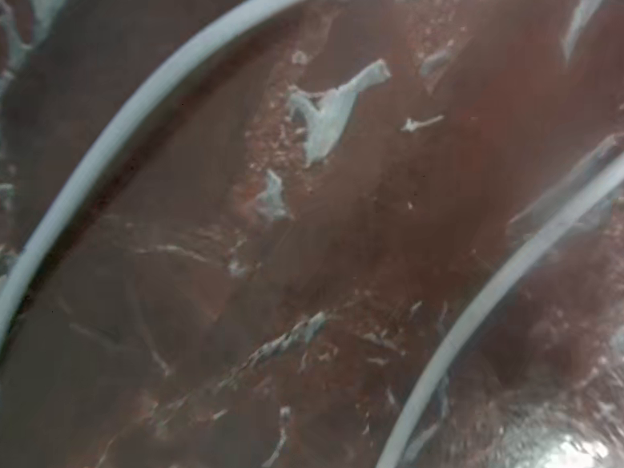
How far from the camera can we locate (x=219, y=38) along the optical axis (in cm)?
12.1

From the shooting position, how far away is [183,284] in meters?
0.136

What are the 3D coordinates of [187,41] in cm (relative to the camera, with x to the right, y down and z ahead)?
(-2.5, -3.9, 12.4)

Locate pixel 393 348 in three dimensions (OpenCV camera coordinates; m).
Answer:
(0.019, 0.024, 0.123)

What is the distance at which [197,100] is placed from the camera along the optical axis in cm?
12.6

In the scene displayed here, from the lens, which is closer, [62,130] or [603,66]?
[603,66]

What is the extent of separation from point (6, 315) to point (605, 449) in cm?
14.0

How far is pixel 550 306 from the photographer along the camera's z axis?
4.30 inches

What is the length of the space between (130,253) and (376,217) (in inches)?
2.26

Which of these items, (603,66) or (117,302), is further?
(117,302)

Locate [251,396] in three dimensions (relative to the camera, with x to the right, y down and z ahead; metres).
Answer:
(-0.012, 0.035, 0.136)

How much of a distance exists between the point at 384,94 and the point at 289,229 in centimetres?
3.5

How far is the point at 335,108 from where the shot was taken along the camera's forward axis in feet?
0.381

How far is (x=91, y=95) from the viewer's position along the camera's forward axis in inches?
5.26

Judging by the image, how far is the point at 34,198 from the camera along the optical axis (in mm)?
143

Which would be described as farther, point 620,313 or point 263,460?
point 263,460

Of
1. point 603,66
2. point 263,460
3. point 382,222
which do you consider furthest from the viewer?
point 263,460

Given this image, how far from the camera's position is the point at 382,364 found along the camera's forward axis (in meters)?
0.124

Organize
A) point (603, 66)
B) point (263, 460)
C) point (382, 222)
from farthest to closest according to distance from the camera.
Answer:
point (263, 460) → point (382, 222) → point (603, 66)

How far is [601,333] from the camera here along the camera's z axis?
10.7 centimetres

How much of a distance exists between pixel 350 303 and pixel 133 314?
51 millimetres

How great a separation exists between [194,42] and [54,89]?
1.35 inches

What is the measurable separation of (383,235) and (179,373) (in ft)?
0.190
